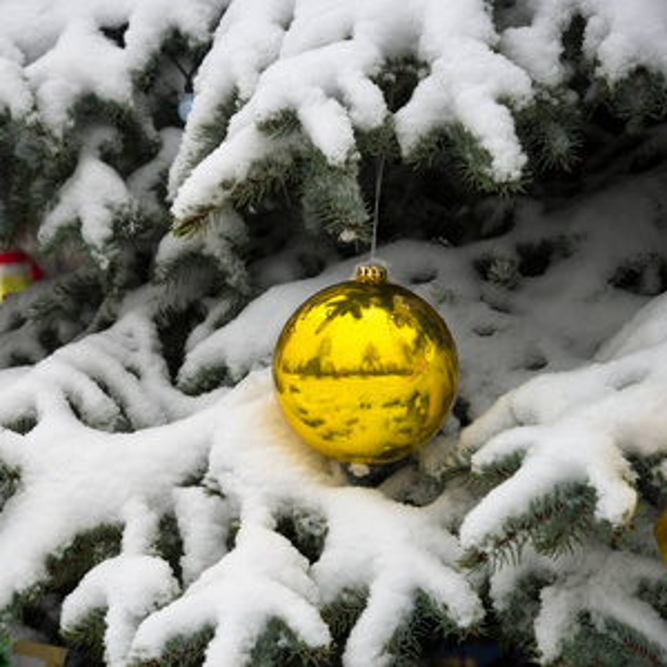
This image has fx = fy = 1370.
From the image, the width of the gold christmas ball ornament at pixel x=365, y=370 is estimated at 10.0 cm.
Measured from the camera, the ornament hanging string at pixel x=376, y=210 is 72.9 cm away.
